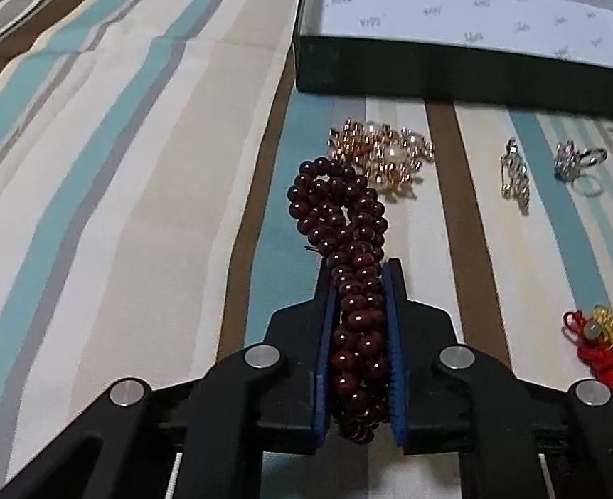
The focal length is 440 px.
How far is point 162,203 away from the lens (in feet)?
0.576

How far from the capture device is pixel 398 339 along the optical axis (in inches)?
3.40

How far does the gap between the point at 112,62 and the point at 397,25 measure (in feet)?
0.647

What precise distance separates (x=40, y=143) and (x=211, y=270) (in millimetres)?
130

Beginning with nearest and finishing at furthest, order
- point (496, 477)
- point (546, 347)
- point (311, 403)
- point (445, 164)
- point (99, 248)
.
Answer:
1. point (496, 477)
2. point (311, 403)
3. point (546, 347)
4. point (99, 248)
5. point (445, 164)

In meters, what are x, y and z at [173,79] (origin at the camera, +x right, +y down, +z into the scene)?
(-0.079, -0.094, 0.230)

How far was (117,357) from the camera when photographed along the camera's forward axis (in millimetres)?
136

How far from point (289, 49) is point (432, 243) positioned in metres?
0.160

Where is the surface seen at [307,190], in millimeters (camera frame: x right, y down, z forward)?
(0, -17, 124)

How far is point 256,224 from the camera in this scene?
17.0 cm

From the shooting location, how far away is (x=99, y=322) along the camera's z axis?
14.3cm

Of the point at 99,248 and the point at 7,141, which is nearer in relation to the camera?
the point at 99,248

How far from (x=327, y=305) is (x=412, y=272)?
0.219 ft

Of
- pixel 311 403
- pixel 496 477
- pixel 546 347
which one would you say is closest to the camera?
pixel 496 477

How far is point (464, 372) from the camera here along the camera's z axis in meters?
0.074

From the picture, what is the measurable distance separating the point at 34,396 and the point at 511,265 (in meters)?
0.181

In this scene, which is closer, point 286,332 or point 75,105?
point 286,332

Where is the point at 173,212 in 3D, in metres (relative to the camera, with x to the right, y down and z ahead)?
(-0.054, -0.013, 0.173)

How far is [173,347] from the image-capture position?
139mm

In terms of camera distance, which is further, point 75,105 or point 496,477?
point 75,105

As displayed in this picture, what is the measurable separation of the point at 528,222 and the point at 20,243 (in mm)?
218

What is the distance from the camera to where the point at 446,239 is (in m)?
0.166

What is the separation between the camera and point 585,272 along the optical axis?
0.153 m
